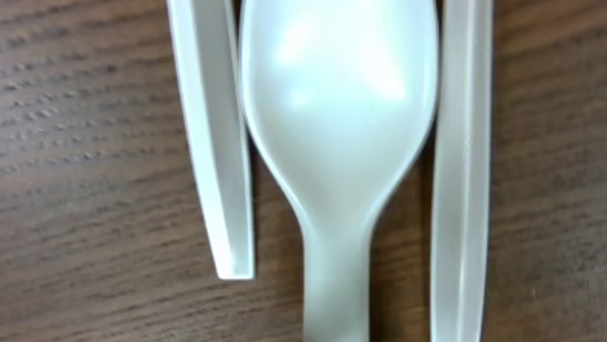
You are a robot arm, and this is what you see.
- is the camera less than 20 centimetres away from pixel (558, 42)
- Yep.
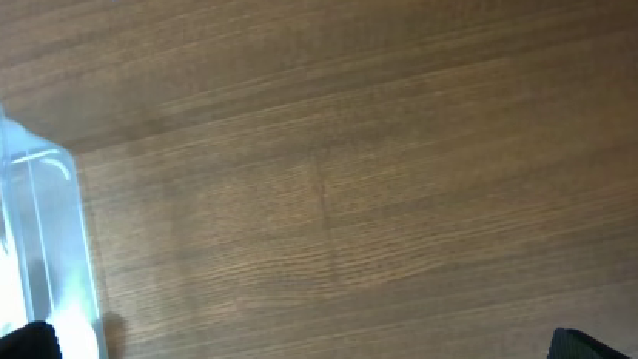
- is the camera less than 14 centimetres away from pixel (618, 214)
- Nope.
